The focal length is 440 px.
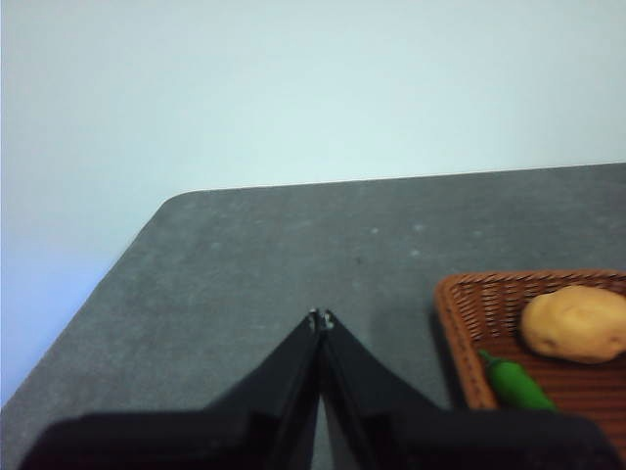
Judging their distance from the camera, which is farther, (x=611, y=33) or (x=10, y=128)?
(x=10, y=128)

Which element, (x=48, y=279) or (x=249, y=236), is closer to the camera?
(x=249, y=236)

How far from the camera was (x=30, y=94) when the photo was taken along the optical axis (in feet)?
2.385

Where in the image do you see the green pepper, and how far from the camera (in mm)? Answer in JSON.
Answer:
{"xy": [518, 385], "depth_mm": 339}

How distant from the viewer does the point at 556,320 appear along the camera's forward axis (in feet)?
1.225

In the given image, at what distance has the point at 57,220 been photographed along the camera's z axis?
32.81 inches

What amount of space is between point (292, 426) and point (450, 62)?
0.745m

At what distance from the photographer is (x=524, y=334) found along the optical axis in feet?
1.298

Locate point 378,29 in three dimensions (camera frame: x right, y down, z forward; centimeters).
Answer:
(9.0, -32.1, 69.6)

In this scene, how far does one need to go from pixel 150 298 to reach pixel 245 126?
1.153 ft

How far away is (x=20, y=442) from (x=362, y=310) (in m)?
0.336

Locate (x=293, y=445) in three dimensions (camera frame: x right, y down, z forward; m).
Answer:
(-0.005, 0.040, 0.085)

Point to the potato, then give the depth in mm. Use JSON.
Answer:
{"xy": [576, 324], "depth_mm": 364}

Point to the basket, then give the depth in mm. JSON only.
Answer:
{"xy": [460, 324], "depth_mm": 374}

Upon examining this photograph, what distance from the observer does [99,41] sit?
69.4cm

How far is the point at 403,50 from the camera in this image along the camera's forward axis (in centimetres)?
71.1

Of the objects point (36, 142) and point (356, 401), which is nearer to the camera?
point (356, 401)

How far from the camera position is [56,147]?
0.770 meters

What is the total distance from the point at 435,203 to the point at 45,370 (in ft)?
1.852

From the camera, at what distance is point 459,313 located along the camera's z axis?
401 mm
